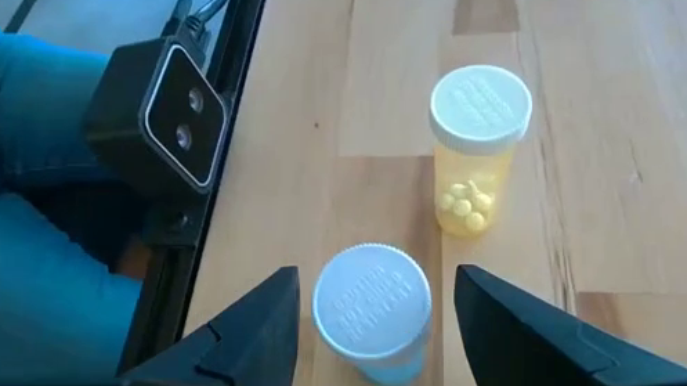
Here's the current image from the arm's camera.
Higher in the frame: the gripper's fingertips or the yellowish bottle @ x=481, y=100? The yellowish bottle @ x=481, y=100 is higher in the frame.
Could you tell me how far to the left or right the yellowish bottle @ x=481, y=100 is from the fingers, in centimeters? Maybe 2.6 centimeters right.
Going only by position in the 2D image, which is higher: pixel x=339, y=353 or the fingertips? In the 2D image, the fingertips appear higher than pixel x=339, y=353.
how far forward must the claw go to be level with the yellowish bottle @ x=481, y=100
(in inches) I'd say 1.0 inches.
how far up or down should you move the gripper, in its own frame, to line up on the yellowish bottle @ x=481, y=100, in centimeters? It's 4.0 centimeters up.
